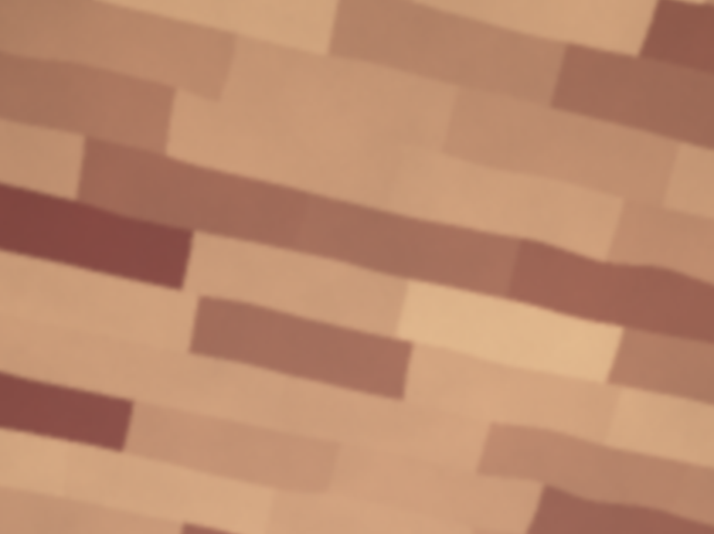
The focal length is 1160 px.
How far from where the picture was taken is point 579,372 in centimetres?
25.4

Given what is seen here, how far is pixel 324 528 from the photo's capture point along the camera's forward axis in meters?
0.271

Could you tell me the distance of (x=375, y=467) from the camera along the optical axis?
0.265 m

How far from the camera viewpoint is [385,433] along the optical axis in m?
0.262

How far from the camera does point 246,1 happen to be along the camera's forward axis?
23.3cm
